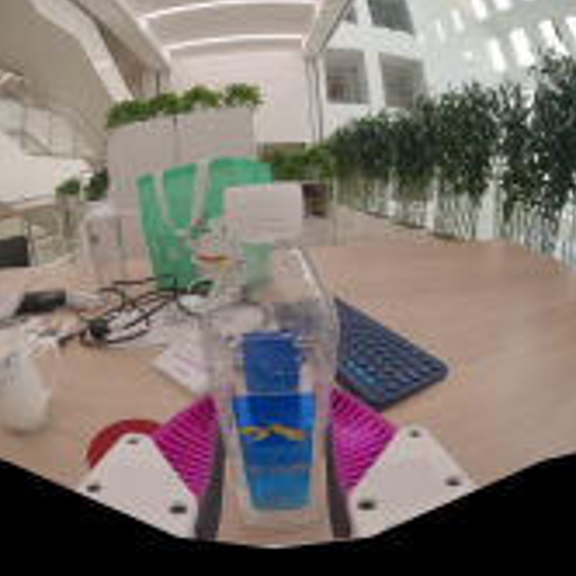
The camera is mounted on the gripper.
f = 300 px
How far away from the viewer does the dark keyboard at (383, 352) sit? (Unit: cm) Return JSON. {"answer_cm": 36.3}
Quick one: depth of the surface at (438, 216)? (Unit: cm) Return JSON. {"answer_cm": 292.2}
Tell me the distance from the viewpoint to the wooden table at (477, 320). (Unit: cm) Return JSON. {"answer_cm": 43.3}
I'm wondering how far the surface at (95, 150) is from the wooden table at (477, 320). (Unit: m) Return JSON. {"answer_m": 6.756}
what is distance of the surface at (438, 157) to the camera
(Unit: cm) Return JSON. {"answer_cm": 257.7}
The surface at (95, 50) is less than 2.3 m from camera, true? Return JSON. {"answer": false}
